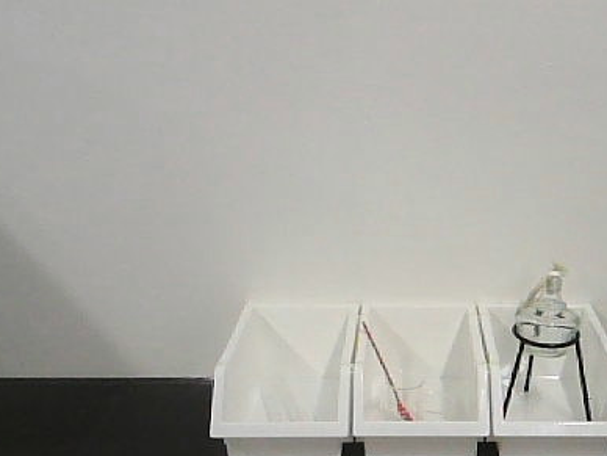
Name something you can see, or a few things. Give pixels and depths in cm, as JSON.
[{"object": "small glass beaker in bin", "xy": [409, 397], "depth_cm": 99.8}, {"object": "glass alcohol lamp", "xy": [545, 320], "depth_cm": 93.0}]
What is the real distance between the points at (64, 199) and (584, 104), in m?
0.67
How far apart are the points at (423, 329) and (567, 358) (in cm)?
20.3
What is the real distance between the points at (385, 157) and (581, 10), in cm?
28.7
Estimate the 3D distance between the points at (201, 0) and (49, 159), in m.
0.28
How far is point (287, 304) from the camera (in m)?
1.04
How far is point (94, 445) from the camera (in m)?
0.94
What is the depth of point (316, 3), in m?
0.89
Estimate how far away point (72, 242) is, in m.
1.02
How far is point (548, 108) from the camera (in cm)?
94.1
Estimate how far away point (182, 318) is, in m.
1.05
